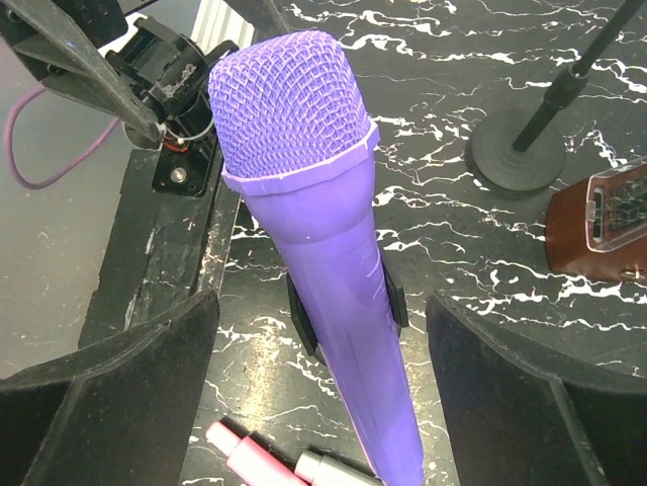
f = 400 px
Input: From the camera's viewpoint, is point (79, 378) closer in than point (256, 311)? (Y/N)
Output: Y
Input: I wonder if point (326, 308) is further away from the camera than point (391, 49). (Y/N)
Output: N
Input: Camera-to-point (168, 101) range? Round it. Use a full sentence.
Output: As far as I can tell, point (168, 101) is 40 centimeters from the camera.
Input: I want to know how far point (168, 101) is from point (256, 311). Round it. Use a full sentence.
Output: The vector from point (168, 101) to point (256, 311) has a length of 24 centimeters.
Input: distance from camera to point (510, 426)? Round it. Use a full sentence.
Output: The estimated depth of point (510, 426) from the camera is 8 centimeters.
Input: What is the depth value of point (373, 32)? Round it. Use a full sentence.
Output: From the viewpoint of this photo, point (373, 32) is 53 centimeters away.
